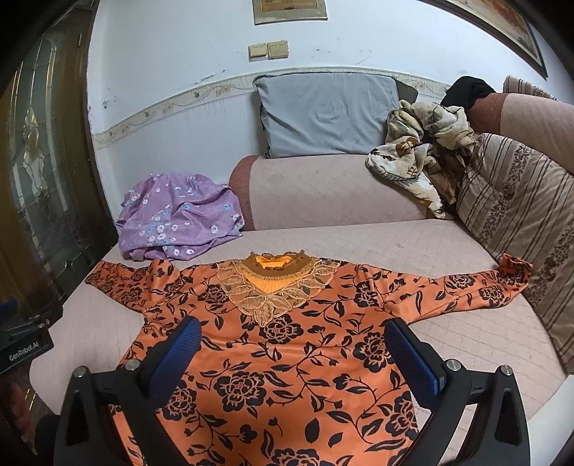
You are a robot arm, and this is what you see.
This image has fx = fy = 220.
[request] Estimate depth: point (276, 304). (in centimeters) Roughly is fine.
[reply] 39 centimeters
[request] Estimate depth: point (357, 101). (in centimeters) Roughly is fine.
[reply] 68 centimeters
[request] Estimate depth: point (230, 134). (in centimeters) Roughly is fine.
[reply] 85 centimeters
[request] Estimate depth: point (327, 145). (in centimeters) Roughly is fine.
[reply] 74 centimeters
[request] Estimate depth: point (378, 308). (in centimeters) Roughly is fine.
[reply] 35 centimeters
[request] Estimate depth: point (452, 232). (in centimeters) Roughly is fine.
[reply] 57 centimeters
